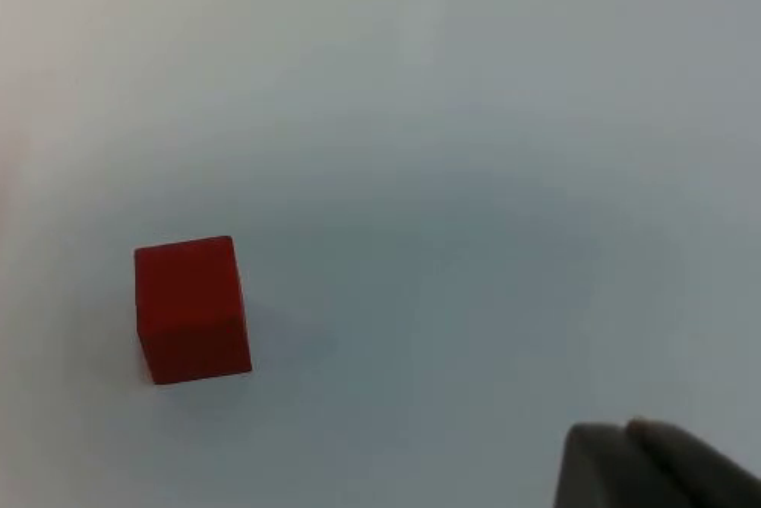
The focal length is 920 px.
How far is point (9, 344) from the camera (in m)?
0.483
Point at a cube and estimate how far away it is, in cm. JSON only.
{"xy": [192, 329], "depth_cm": 42.3}
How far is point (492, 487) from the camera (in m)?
0.404
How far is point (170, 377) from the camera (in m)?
0.452
